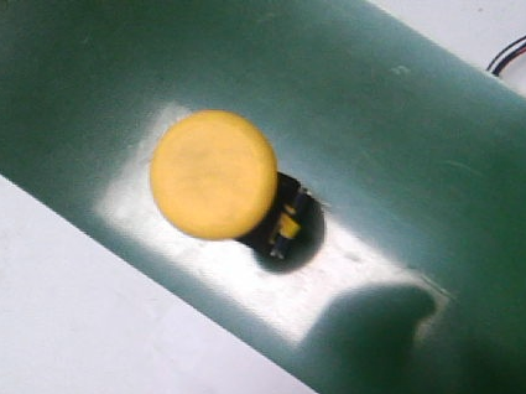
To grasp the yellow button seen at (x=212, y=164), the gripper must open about 3.2 cm.
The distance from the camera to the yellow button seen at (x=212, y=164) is 15.2 cm.
